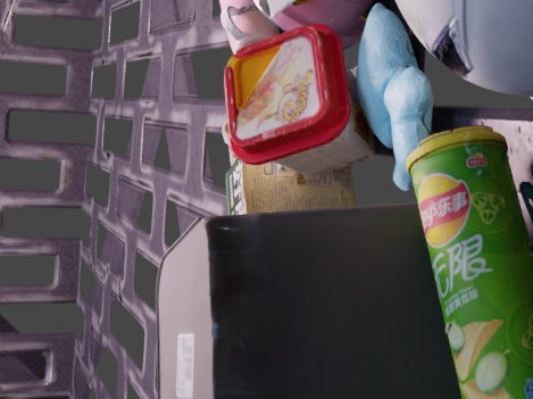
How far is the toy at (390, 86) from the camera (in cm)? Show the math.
Edge pixels: (377, 3), (407, 191)
Physical size ≈ 16.2 cm
Size in pixels = √((407 - 377)² + (191 - 3)²) = 190 px
Focal length ≈ 1040 px
Depth = focal length · physical size / size in pixels = 1040 · 16.2 / 190 = 88.7 cm
